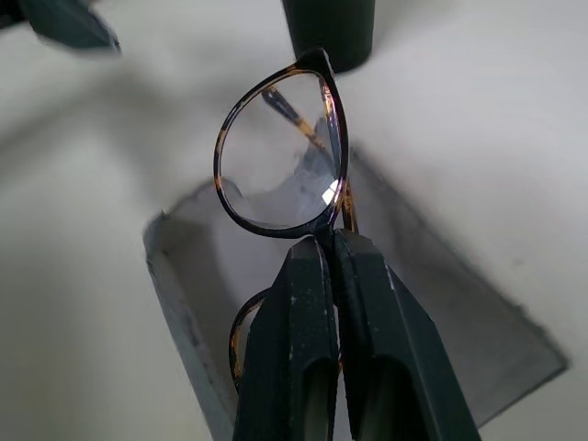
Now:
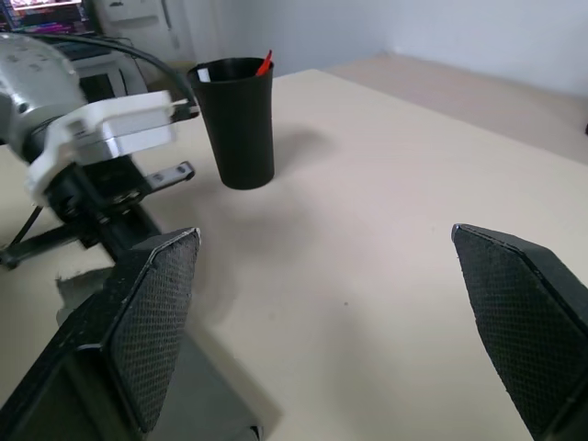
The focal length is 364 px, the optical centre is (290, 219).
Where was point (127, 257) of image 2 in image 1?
on the gripper
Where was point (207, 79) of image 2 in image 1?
out of view
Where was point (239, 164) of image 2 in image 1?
[331, 29]
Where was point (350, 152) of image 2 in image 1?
out of view
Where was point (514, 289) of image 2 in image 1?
on the gripper
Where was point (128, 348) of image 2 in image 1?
on the gripper
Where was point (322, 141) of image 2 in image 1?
out of view
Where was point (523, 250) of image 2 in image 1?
on the gripper
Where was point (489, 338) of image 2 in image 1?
on the gripper
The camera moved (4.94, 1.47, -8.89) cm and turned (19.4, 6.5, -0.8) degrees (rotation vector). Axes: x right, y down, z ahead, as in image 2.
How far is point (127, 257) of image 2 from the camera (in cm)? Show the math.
Same point in image 1: it moves with the camera, so can't triangulate
Depth: about 7.4 cm
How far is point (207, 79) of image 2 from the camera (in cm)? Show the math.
Same point in image 1: out of view, so can't triangulate
Depth: about 35.6 cm
